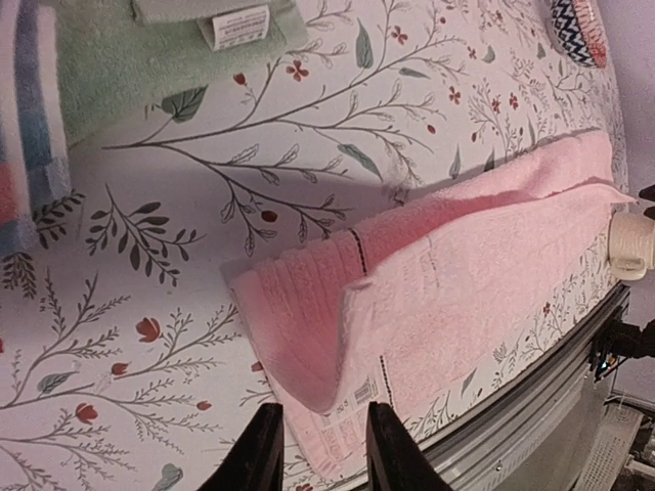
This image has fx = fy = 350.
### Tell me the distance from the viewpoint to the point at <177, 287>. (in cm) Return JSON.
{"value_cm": 15.0}

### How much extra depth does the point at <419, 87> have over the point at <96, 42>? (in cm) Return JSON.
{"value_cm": 11.4}

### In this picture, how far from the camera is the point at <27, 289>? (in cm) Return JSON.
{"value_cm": 11.4}

